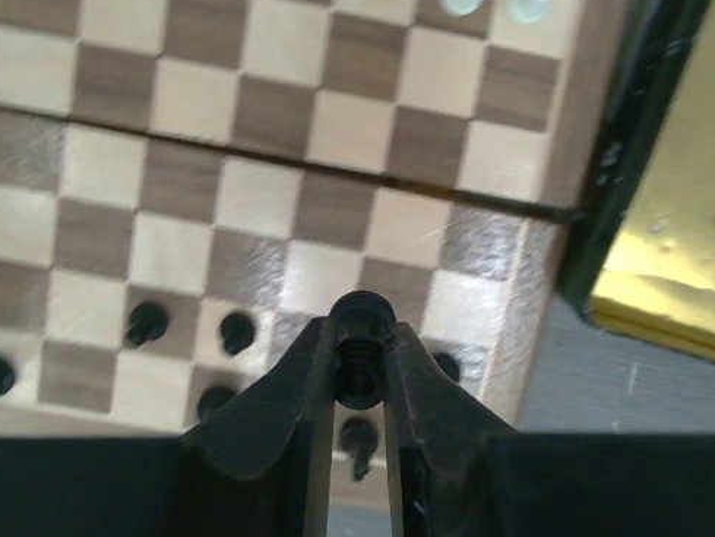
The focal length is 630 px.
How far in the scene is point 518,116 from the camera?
24.9cm

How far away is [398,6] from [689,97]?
0.137 m

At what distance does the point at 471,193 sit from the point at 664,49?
9.0 centimetres

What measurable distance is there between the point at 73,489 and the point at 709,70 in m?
0.307

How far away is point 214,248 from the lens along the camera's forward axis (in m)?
0.256

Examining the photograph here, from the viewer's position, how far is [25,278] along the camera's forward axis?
0.256m

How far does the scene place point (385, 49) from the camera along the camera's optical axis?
0.791 ft

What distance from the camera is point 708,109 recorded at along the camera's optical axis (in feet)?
0.898

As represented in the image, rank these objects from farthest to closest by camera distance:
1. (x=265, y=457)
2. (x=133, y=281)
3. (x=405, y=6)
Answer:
(x=133, y=281)
(x=405, y=6)
(x=265, y=457)

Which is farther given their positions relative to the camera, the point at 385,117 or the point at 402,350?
the point at 385,117

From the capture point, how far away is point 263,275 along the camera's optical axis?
260 millimetres

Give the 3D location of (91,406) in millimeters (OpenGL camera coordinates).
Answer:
(-112, -58, -270)

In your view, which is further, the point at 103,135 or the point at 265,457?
the point at 103,135

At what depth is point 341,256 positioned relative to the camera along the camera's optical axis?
0.259 m

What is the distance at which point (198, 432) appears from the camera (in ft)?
0.270

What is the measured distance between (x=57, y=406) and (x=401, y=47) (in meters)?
0.205

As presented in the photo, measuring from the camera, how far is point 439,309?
0.266 m

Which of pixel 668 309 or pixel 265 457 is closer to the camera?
pixel 265 457

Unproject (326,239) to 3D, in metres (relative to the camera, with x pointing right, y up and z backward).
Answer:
(-0.012, 0.012, -0.257)

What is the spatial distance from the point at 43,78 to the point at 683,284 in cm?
28.8

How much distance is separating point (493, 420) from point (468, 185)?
180 mm

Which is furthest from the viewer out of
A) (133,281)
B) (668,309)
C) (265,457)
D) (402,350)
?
(668,309)

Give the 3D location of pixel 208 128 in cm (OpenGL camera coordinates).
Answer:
(-5.8, 5.4, -24.5)
